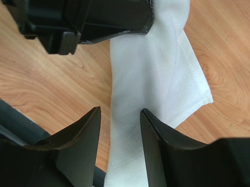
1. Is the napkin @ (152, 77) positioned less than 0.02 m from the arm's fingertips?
no
